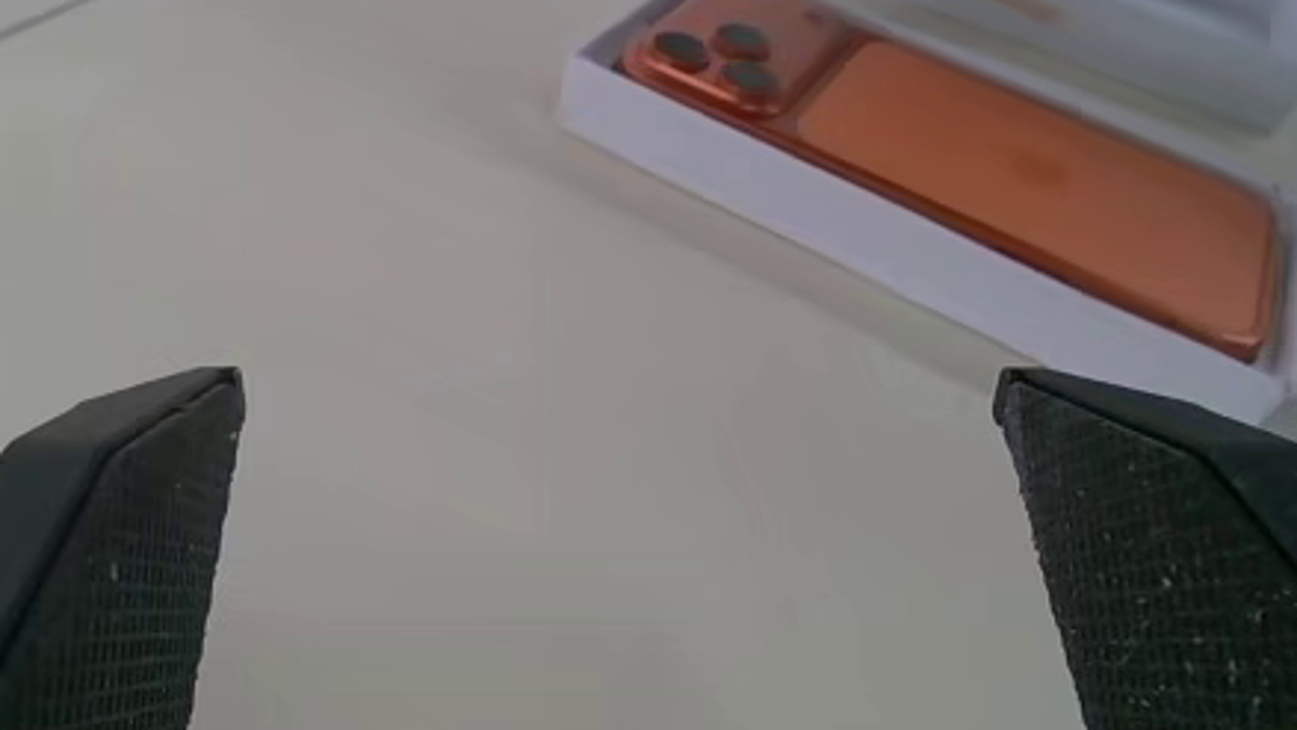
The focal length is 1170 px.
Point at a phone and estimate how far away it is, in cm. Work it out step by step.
Position in the image: (1159, 237)
Opposite edges: (658, 18), (1278, 289)
Span in the image = sqrt((1278 - 658)**2 + (289 - 18)**2) = 677 px
Actual span ~ 15.9 cm
Distance from the camera = focal length * actual span / span in the image = 1170 * 15.9 / 677 = 27.5 cm
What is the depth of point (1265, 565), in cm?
6.7
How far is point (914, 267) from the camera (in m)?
0.265
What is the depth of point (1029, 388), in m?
0.097
